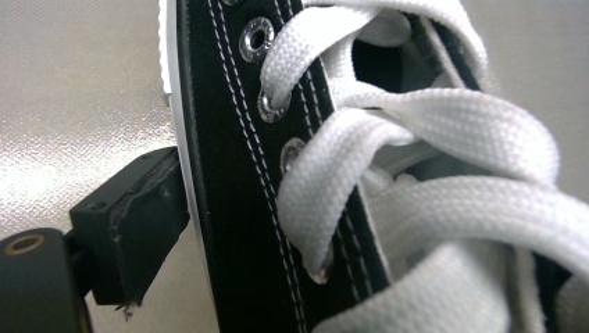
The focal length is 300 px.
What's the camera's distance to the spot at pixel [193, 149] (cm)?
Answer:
about 8.5 cm
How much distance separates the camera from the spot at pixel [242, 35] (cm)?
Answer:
about 7.8 cm
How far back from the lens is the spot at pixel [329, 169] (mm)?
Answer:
about 61 mm
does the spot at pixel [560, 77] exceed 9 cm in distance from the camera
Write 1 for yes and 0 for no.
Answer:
1
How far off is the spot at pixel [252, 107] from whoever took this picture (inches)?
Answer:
about 3.0 in
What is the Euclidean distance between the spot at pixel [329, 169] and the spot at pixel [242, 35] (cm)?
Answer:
about 4.4 cm
